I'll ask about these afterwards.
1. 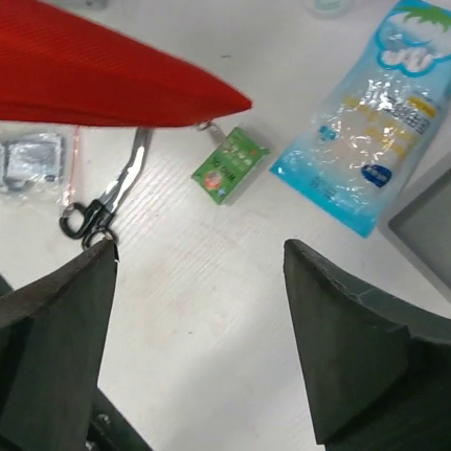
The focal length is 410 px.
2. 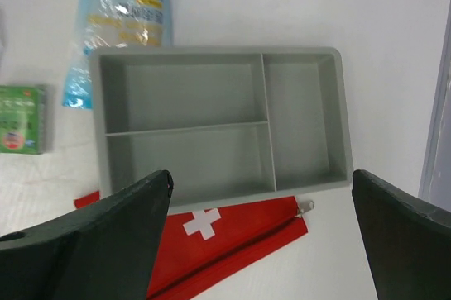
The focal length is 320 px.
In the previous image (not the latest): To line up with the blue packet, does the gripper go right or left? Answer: right
